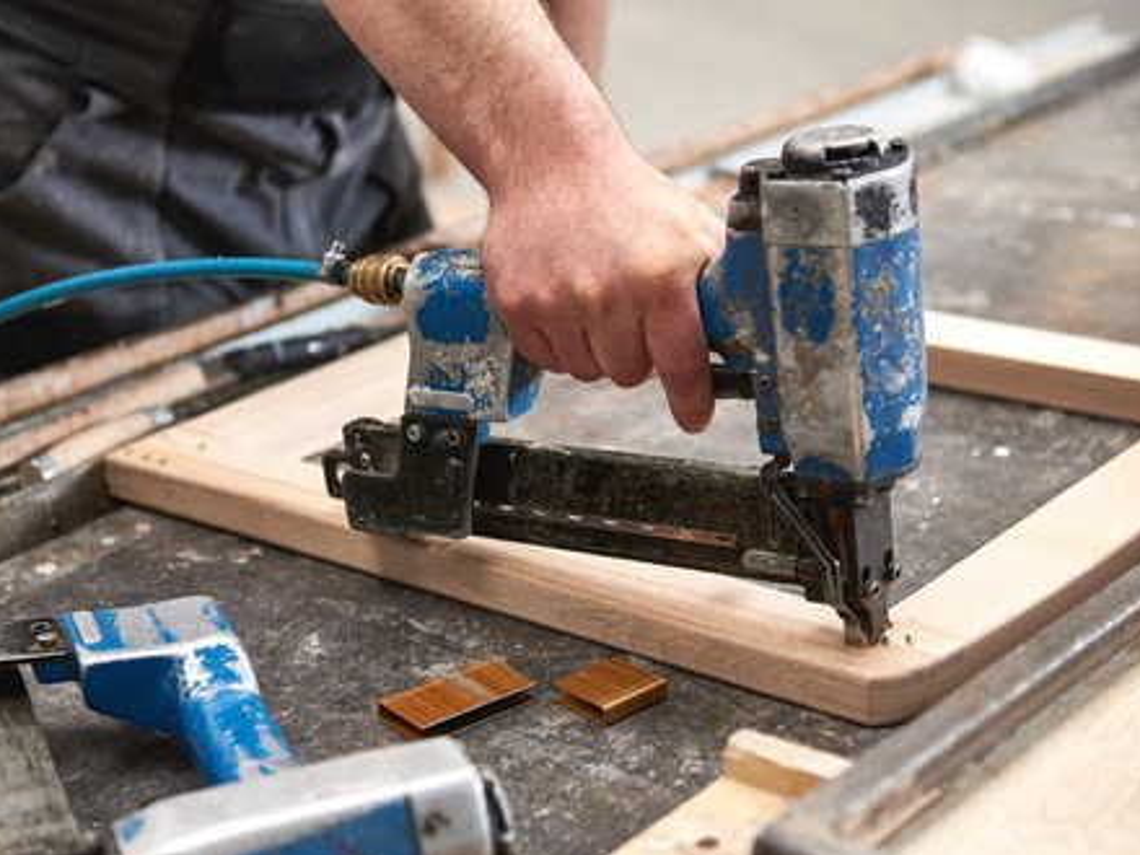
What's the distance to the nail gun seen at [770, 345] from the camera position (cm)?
~90.3 cm

